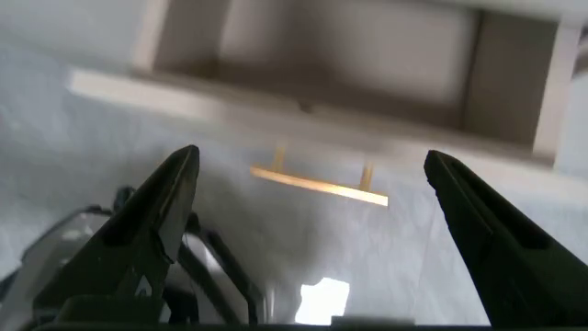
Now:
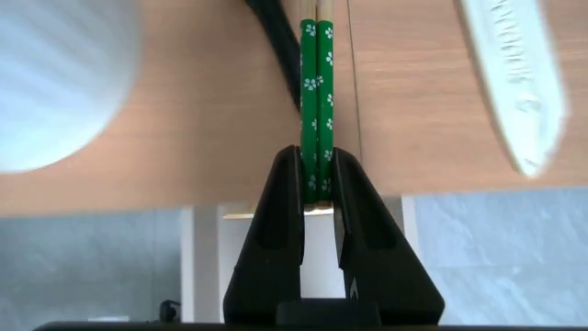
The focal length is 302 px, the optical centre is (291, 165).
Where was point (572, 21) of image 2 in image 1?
out of view
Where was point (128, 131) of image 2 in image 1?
out of view
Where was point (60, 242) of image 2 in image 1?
[27, 92]
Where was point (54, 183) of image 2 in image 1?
out of view
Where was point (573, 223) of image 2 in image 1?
out of view
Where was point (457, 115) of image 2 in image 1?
out of view
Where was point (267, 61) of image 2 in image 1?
out of view
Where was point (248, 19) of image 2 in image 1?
out of view
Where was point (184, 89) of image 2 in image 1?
out of view
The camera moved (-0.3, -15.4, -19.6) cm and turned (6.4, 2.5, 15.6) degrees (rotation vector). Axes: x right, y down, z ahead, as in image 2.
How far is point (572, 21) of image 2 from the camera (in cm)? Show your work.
Same point in image 1: out of view, so can't triangulate
Depth by eye ≈ 21.8 cm
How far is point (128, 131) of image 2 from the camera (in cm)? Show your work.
Same point in image 1: out of view, so can't triangulate
Depth by eye ≈ 20.8 cm
